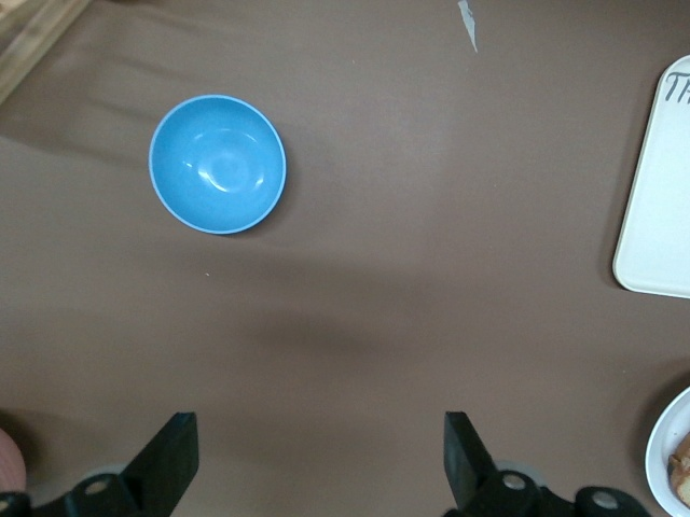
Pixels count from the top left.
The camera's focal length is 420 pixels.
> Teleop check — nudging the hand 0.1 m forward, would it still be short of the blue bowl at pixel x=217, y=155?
Yes.
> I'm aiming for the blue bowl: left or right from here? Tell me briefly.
The blue bowl? left.
